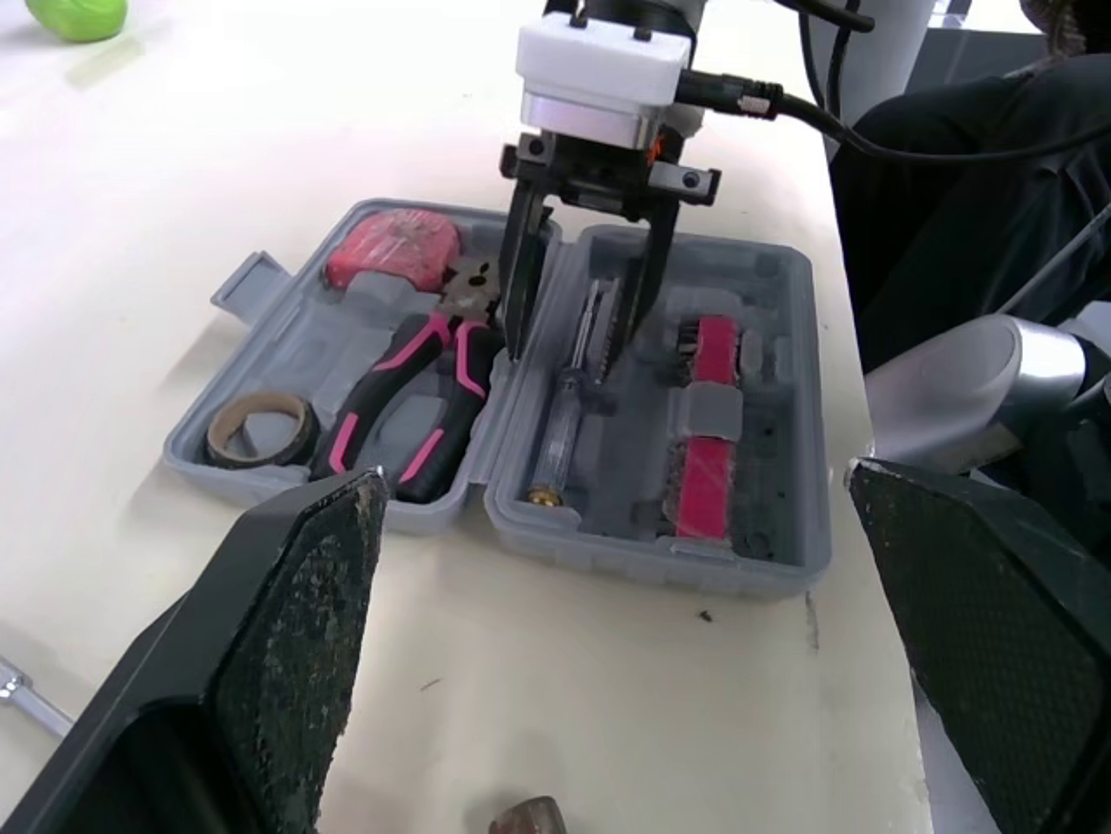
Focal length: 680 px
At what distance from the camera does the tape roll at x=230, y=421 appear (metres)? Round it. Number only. 0.26
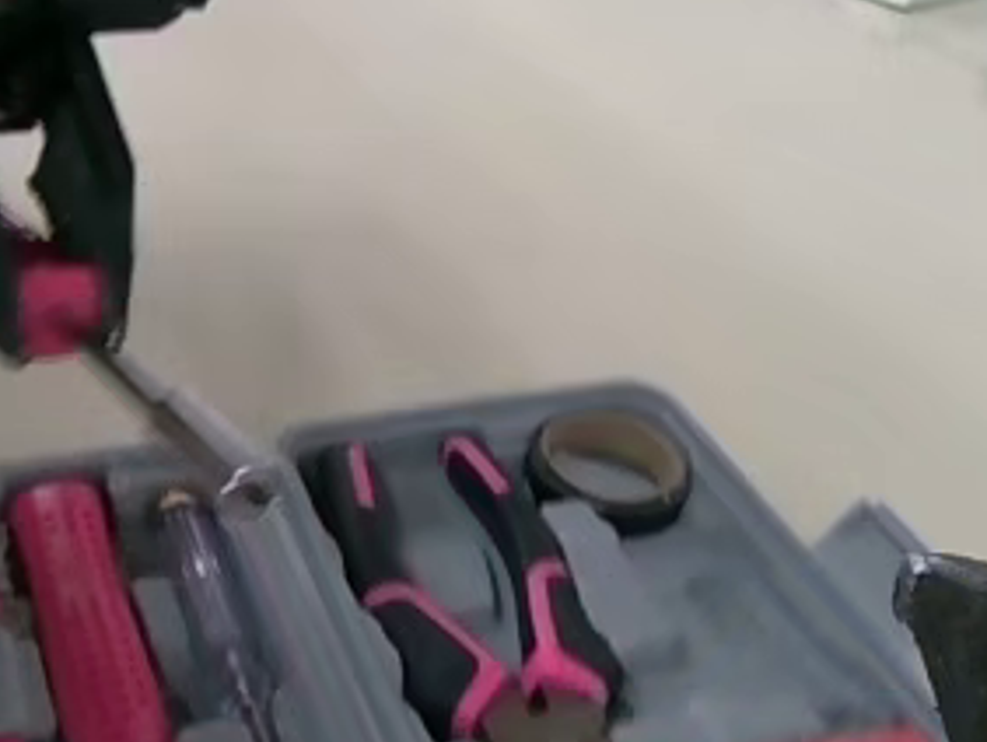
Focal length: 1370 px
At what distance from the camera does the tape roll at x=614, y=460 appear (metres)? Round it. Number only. 0.37
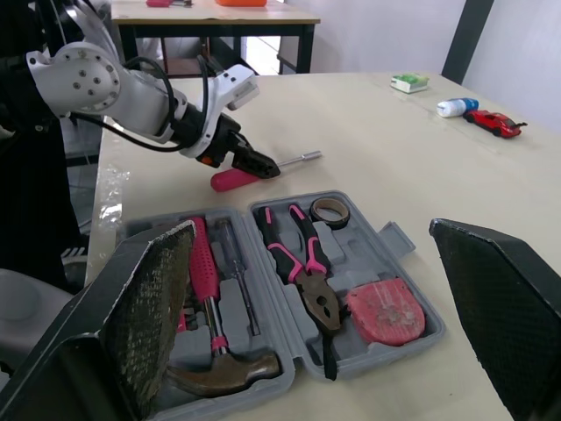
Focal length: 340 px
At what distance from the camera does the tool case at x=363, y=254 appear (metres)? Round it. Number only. 0.33
